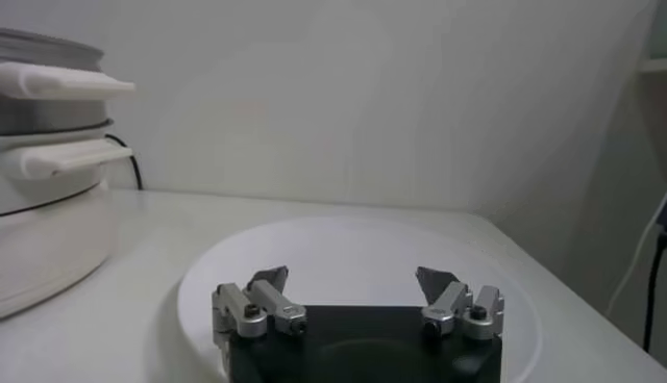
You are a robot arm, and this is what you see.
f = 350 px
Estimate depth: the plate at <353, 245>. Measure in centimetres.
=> 42.7 cm
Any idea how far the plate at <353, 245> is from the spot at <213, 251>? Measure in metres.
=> 0.167 m
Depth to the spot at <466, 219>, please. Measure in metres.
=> 0.582 m
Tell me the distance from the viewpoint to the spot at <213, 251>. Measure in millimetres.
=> 343 mm
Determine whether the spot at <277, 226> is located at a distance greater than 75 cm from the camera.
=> no
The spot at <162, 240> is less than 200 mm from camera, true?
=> no
